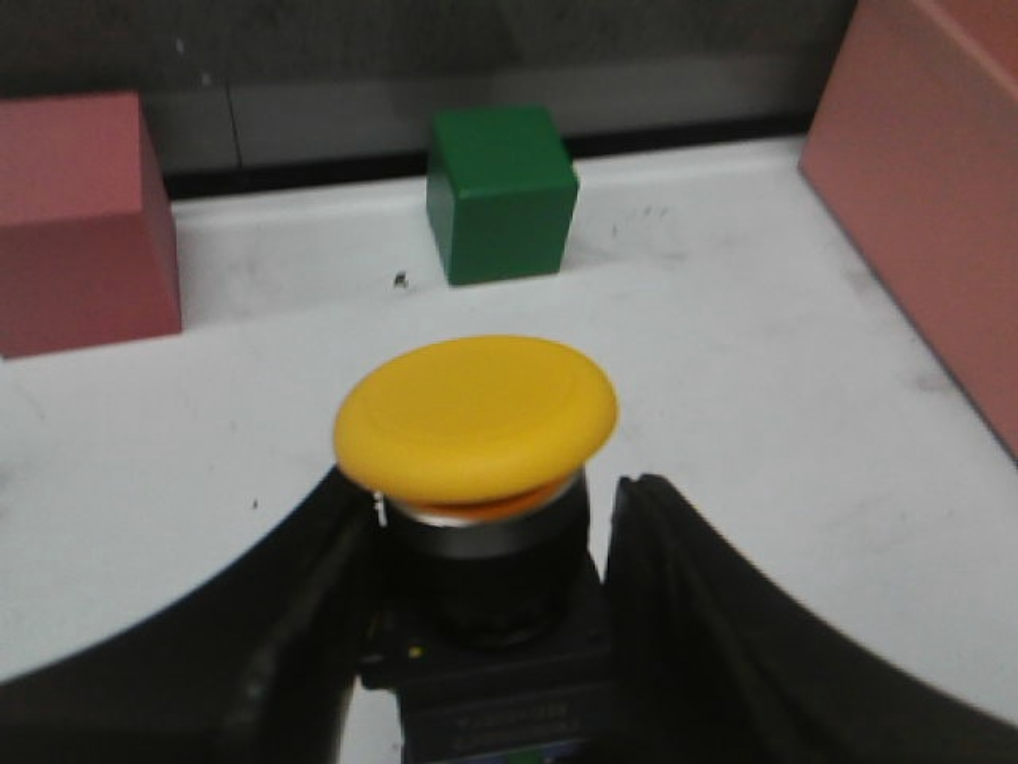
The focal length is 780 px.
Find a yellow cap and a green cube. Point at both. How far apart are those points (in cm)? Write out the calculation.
Yellow cap: at (471, 420), depth ≈ 10.1 cm
Green cube: at (503, 183), depth ≈ 29.0 cm
Offset across the image ≈ 7.0 cm
Depth offset = 29.0 - 10.1 = 18.9 cm
Distance = √(offset across the image² + depth offset²) = √(7.0² + 18.9²) = 20.2 cm
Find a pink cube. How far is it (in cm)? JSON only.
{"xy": [86, 222], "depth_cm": 24.2}
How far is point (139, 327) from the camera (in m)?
0.282
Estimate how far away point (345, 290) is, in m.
0.315
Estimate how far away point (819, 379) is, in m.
0.314
